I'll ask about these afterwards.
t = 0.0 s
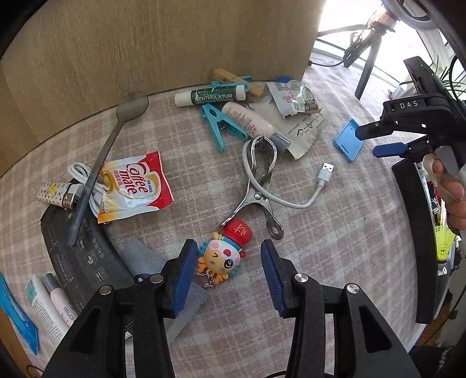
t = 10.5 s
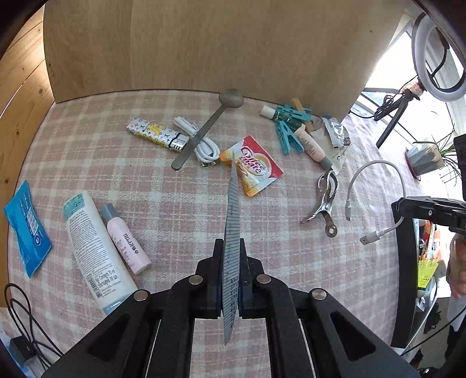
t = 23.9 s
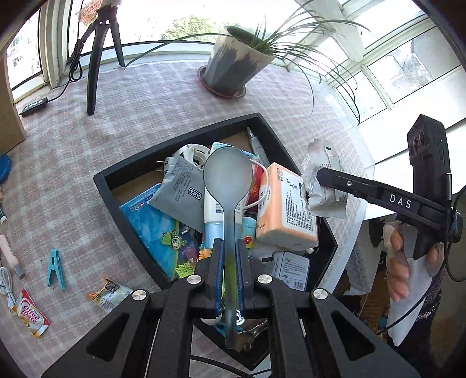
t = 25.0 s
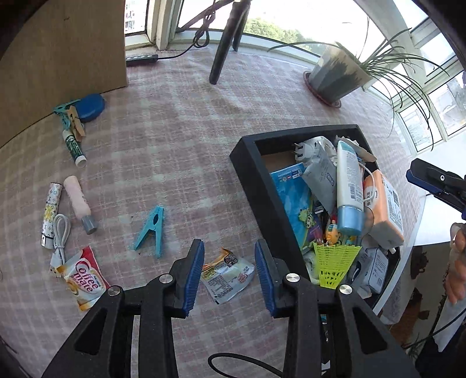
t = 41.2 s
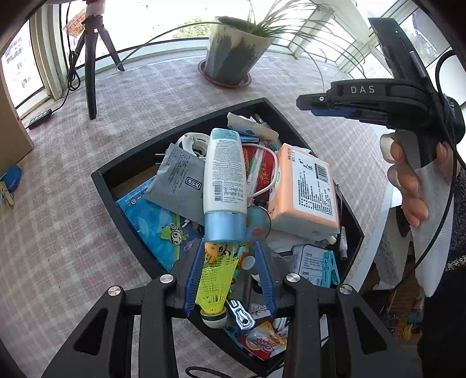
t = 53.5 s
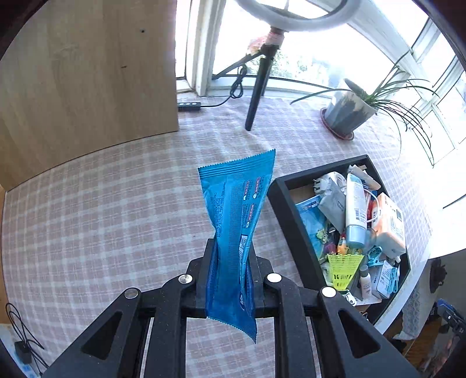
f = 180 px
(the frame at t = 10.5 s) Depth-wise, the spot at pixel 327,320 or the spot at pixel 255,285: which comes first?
the spot at pixel 327,320
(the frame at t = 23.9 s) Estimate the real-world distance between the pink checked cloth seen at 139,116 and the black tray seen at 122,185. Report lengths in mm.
roughly 129 mm
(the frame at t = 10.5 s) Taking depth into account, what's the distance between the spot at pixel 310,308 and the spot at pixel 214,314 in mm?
roughly 43 mm
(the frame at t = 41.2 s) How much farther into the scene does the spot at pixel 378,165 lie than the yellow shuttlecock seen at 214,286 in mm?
roughly 340 mm
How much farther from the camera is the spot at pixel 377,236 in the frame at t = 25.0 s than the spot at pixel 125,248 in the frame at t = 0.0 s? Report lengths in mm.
51 mm
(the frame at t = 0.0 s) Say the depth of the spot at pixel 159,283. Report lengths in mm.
roughly 72 mm
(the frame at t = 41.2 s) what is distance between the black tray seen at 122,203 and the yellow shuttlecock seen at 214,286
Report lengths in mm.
roughly 125 mm
